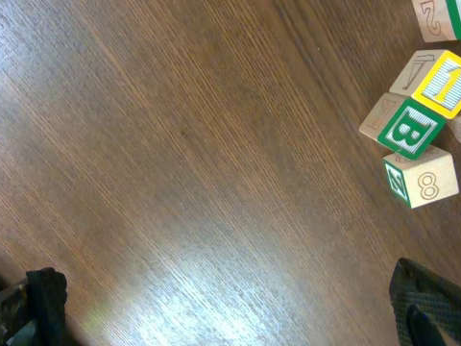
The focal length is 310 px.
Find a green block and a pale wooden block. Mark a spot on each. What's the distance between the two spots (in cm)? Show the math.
Green block: at (413, 128), depth: about 18.8 cm
Pale wooden block: at (424, 177), depth: about 19.7 cm
Offset across the image: about 3.2 cm
Depth offset = 19.7 - 18.8 = 0.9 cm
Distance = sqrt(offset across the image^2 + depth offset^2) = sqrt(3.2^2 + 0.9^2) = 3.3 cm
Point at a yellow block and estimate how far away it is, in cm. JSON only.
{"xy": [453, 80], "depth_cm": 17.7}
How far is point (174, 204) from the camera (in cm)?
24.9
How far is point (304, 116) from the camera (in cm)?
21.9
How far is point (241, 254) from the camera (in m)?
0.261
